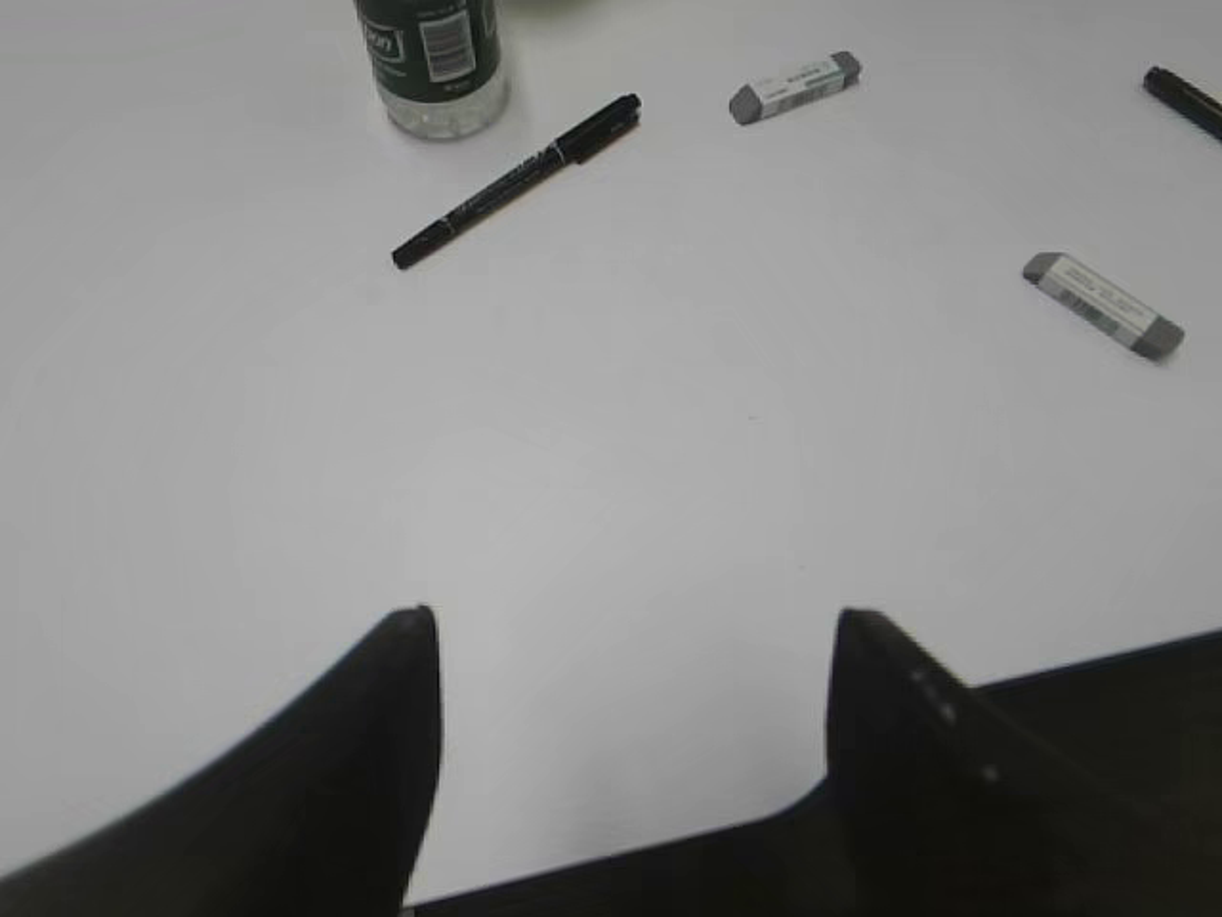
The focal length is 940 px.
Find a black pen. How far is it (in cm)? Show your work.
Position in the image: (617, 119)
Edge pixels: (398, 265), (640, 104)
Size in pixels = √((640 − 398)² + (265 − 104)²) = 291 px
Real size ≈ 13.8 cm
Distance from the camera = focal length × real size ÷ size in pixels = 940 × 13.8 ÷ 291 = 44.6 cm
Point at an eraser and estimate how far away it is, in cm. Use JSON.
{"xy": [1114, 310], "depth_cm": 39.0}
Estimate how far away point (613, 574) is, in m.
0.35
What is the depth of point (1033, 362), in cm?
39.0
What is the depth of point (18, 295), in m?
0.41
